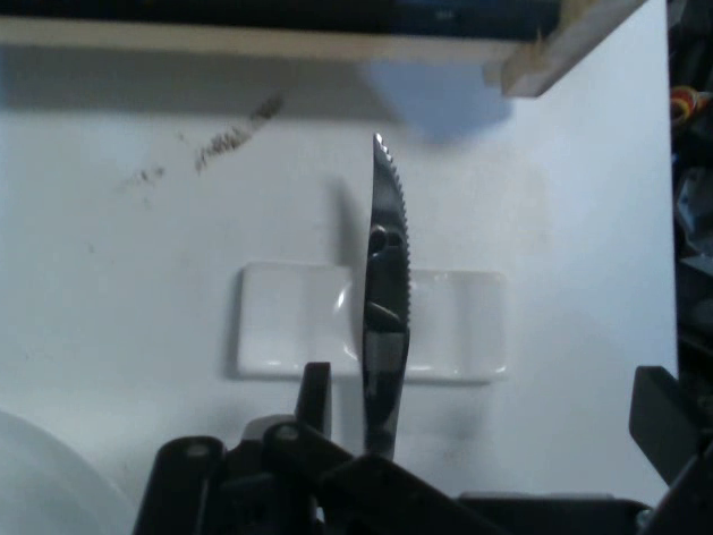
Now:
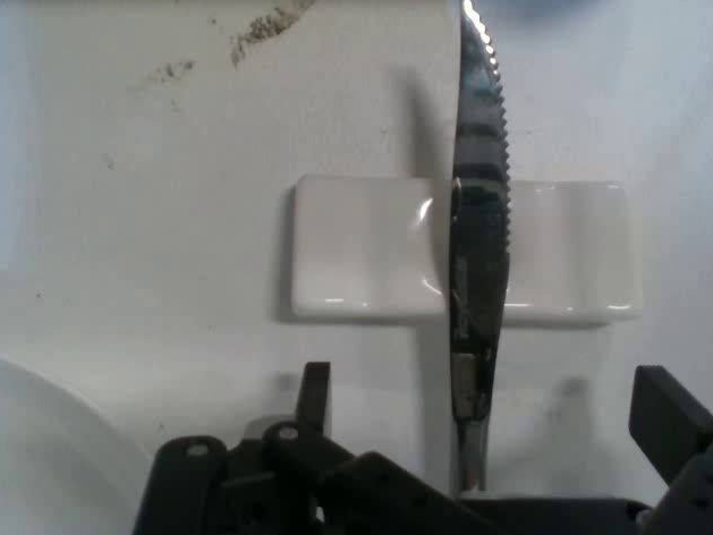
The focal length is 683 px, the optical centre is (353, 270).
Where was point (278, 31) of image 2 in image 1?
[234, 146]
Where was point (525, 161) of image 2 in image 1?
[427, 255]
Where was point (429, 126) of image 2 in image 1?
[352, 223]
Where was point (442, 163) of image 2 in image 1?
[361, 253]
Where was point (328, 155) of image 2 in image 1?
[271, 245]
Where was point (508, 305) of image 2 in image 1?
[410, 367]
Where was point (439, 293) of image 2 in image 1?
[356, 358]
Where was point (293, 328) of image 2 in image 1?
[238, 385]
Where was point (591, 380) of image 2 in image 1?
[477, 427]
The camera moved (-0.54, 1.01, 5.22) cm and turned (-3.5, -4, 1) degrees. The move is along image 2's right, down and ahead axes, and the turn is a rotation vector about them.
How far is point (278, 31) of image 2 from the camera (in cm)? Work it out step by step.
Match in image 1: (234, 146)
Lens distortion: small
Without the rotation = (234, 146) rotated by (3.5, 4, -1) degrees = (279, 105)
Parallax in y = 105 - 31 = 74 px
Pixels from centre = 105 - 270 = -165 px
Depth = (focal length · move down - pixels from centre · move ahead) / parallax = (683 · 1.01 - (-165) · 5.22) / 74 = (689.83 - (-861.3)) / 74 = 1551.13 / 74 = 21.0 cm
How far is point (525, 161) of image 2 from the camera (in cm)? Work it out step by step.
Match in image 1: (427, 255)
Lens distortion: small
Without the rotation = (427, 255) rotated by (3.5, 4, -1) degrees = (475, 211)
Parallax in x = 475 - 525 = -50 px
Pixels from centre = 475 - 353 = 122 px
Depth = (focal length · move right - pixels from centre · move ahead) / parallax = (683 · (-0.54) - 122 · 5.22) / (-50) = (-368.82 - 636.84) / (-50) = -1005.66 / (-50) = 20.1 cm
